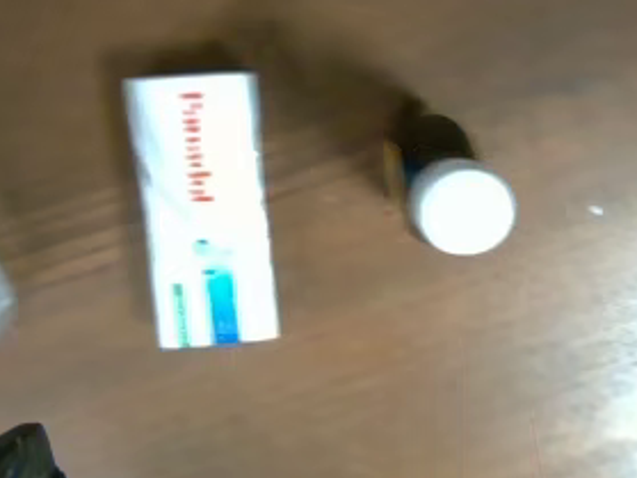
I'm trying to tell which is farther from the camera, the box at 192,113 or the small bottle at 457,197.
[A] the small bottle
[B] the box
[B]
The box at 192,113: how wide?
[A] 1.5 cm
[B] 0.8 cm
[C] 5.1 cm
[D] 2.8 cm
[C]
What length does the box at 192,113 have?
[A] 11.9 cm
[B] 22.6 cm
[A]
